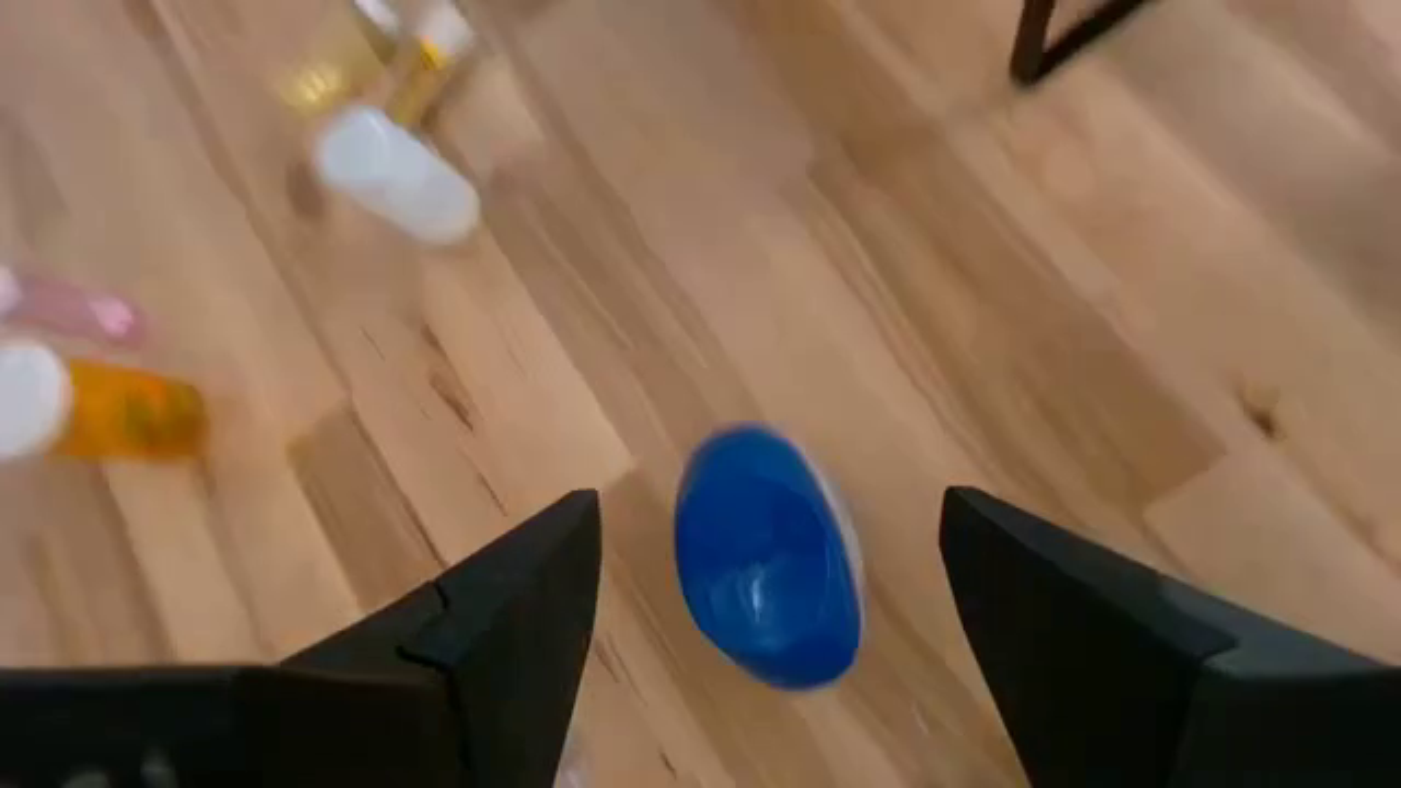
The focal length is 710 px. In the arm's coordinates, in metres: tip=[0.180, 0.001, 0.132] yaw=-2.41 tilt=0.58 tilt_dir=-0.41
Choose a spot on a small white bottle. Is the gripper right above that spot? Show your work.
Small white bottle: pixel (377, 165)
Where the gripper would land: (856, 511)
Error right in the picture ≈ -0.161 m
Error up in the picture ≈ 0.123 m
Picture right, in the arm's axes = (cos(yaw), sin(yaw)) = (cos(-2.41), sin(-2.41)) = (-0.744, -0.668)
Picture up, in the arm's axes = (-sin(yaw), cos(yaw)) = (0.668, -0.744)
Move = error right × picture right + error up × picture up = -0.161 × (-0.744, -0.668) + 0.123 × (0.668, -0.744) = (0.202, 0.016) m
Target = tip + move = (0.180, 0.001) + (0.202, 0.016) = (0.382, 0.017) m
Length of the move = √(0.202² + 0.016²) = 0.203 m
Lined up (within 0.02 m)? 0.203 ≥ 0.02, so no
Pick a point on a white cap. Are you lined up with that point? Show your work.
White cap: pixel (36, 386)
Where the gripper would land: (856, 511)
Error right in the picture ≈ -0.294 m
Error up in the picture ≈ 0.046 m
Picture right, in the arm's axes = (cos(yaw), sin(yaw)) = (cos(-2.41), sin(-2.41)) = (-0.744, -0.668)
Picture up, in the arm's axes = (-sin(yaw), cos(yaw)) = (0.668, -0.744)
Move = error right × picture right + error up × picture up = -0.294 × (-0.744, -0.668) + 0.046 × (0.668, -0.744) = (0.249, 0.162) m
Target = tip + move = (0.180, 0.001) + (0.249, 0.162) = (0.429, 0.163) m
Length of the move = √(0.249² + 0.162²) = 0.297 m
Lined up (within 0.02 m)? 0.297 ≥ 0.02, so no
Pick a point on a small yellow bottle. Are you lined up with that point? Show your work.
Small yellow bottle: pixel (84, 408)
Where the gripper would land: (856, 511)
Error right in the picture ≈ -0.290 m
Error up in the picture ≈ 0.040 m
Picture right, in the arm's axes = (cos(yaw), sin(yaw)) = (cos(-2.41), sin(-2.41)) = (-0.744, -0.668)
Picture up, in the arm's axes = (-sin(yaw), cos(yaw)) = (0.668, -0.744)
Move = error right × picture right + error up × picture up = -0.290 × (-0.744, -0.668) + 0.040 × (0.668, -0.744) = (0.242, 0.164) m
Target = tip + move = (0.180, 0.001) + (0.242, 0.164) = (0.422, 0.165) m
Length of the move = √(0.242² + 0.164²) = 0.292 m
Lined up (within 0.02 m)? 0.292 ≥ 0.02, so no
